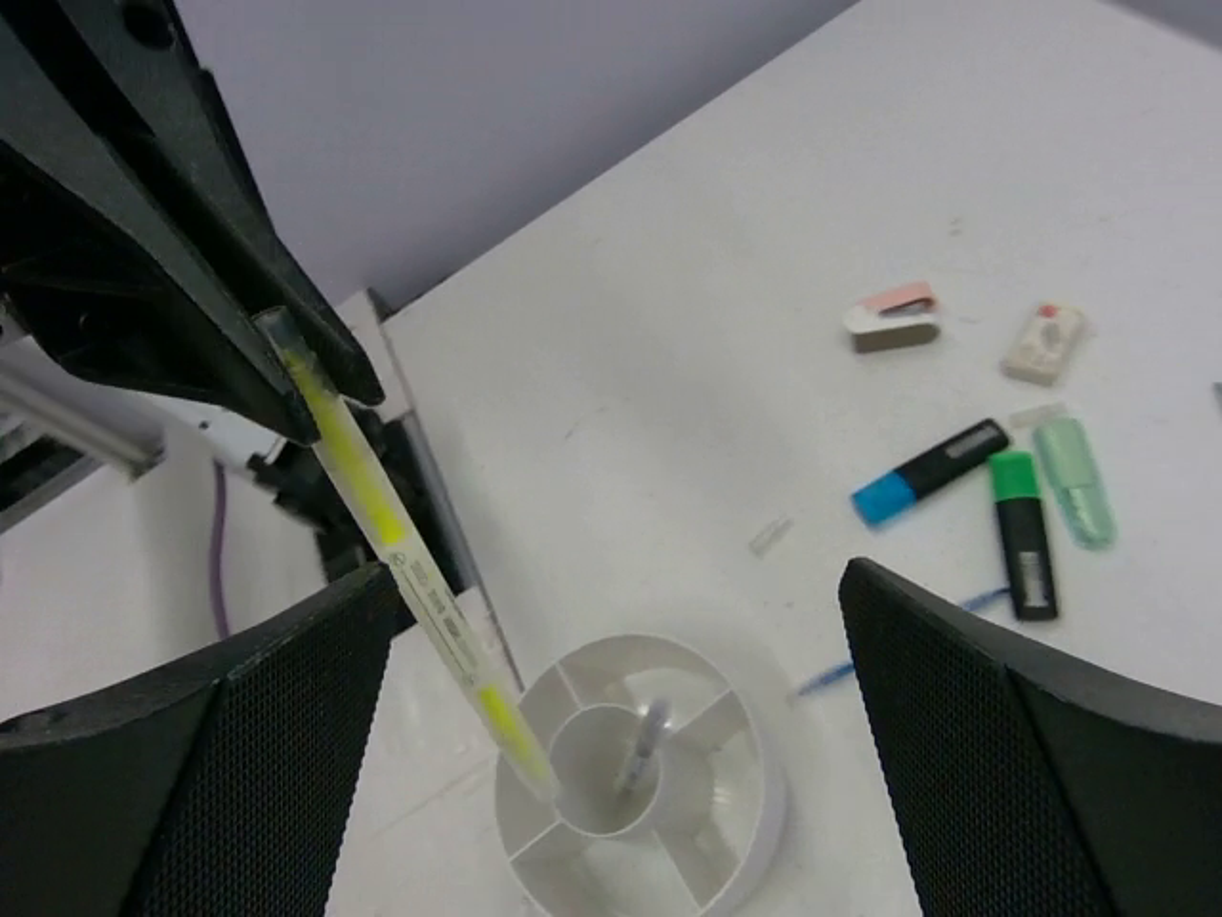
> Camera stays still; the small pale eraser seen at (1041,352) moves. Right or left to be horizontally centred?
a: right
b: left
b: left
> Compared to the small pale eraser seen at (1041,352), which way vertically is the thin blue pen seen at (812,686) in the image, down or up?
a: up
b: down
b: down
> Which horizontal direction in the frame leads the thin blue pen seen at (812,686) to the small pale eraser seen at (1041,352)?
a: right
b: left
a: right
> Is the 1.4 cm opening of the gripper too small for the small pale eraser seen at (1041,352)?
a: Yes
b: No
a: Yes
